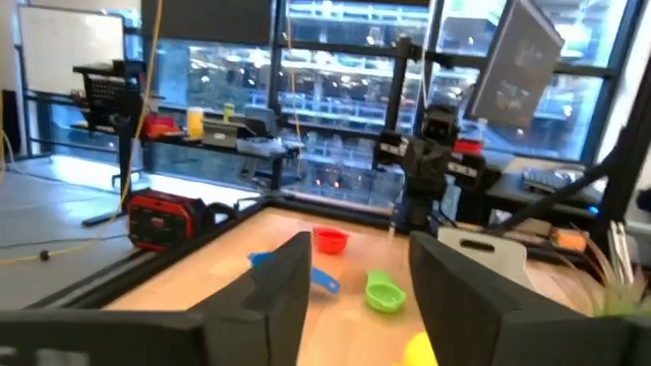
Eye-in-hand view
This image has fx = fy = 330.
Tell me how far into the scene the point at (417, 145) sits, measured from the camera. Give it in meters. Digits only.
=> 0.588
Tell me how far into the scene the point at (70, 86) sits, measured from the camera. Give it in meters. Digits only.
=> 3.381
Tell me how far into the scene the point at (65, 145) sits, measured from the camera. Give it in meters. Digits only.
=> 3.735
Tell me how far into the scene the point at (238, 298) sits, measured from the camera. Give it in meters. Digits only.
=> 0.062
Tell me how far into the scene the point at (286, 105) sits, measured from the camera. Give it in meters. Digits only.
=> 3.520
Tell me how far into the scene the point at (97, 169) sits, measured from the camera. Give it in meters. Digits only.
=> 3.705
